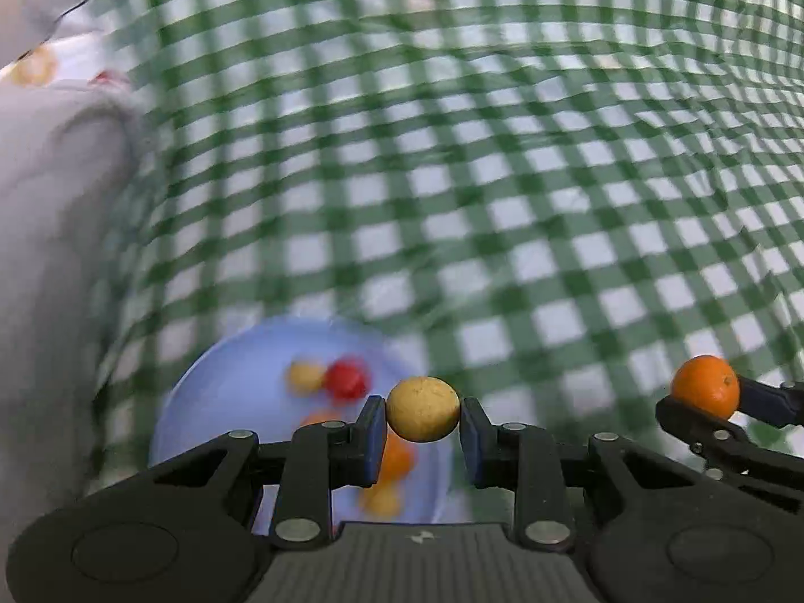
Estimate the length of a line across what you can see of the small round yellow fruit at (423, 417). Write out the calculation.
Real size: about 2.2 cm
Endpoints: (423, 377), (423, 442)
Size in pixels = 442 - 377 = 65 px
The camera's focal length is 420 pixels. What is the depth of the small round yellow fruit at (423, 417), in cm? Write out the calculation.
Distance = focal length * real size / size in pixels = 420 * 2.2 / 65 = 14.2 cm
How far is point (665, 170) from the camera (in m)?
0.40
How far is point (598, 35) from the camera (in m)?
0.49
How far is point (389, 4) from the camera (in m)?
0.43
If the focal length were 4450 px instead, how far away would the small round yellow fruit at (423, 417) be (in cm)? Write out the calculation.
Distance = focal length * real size / size in pixels = 4450 * 2.2 / 65 = 150.6 cm
